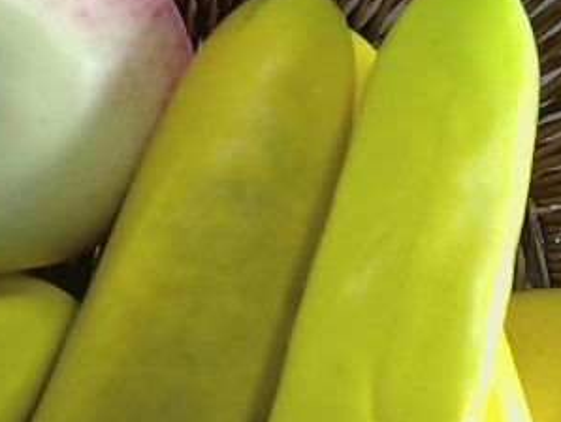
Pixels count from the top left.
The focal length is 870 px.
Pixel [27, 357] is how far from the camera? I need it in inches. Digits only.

7

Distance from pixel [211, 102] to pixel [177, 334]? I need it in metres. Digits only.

0.04

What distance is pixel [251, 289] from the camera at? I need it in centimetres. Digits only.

15

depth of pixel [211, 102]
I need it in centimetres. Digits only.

16

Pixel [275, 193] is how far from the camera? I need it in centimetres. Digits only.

15

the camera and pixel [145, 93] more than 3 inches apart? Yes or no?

Yes.

